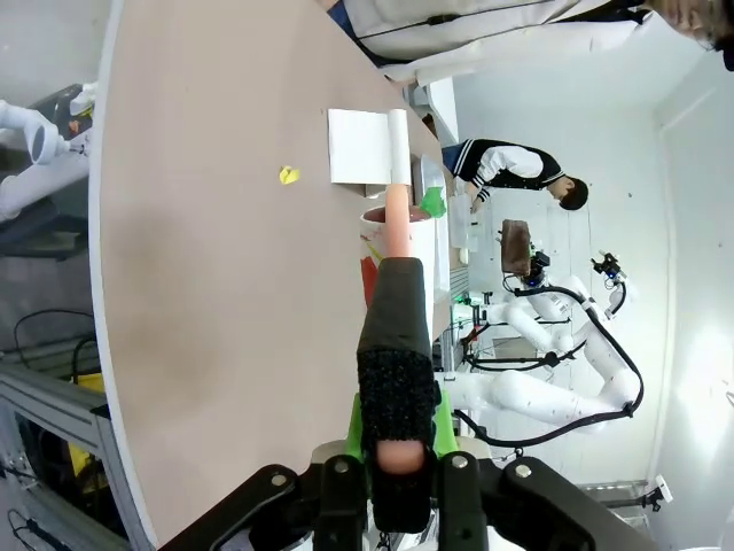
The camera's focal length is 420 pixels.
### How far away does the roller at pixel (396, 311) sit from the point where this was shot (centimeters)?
12.2cm

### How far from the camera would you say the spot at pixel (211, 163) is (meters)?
0.317m

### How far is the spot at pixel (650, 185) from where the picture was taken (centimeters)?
323.7cm

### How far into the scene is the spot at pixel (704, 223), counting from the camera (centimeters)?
242.6cm

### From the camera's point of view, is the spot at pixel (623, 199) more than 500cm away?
no

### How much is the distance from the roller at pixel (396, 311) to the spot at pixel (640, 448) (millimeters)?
4613mm

